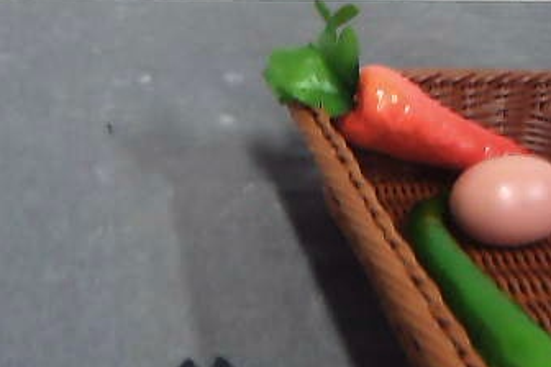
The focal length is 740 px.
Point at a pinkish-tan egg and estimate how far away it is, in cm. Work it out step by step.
Pixel: (509, 200)
Opposite edges: (511, 156), (511, 244)
Apparent size = 244 − 156 = 88 px
Actual size ≈ 4.3 cm
Distance from the camera = focal length × actual size / apparent size = 740 × 4.3 / 88 = 36.2 cm
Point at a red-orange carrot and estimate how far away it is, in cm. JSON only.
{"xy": [396, 118], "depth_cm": 37.2}
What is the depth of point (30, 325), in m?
0.321
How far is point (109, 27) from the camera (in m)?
0.651
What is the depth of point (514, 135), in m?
0.435
